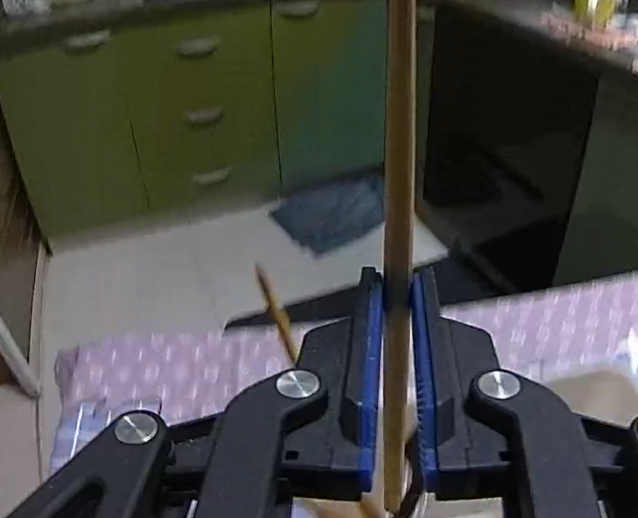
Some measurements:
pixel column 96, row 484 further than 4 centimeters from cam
Yep.
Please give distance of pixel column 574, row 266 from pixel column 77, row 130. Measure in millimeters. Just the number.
1451
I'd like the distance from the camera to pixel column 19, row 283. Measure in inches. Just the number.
53.2
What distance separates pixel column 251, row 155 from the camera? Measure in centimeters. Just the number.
172.5
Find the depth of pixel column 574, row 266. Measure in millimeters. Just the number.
1102
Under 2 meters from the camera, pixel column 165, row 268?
Yep.
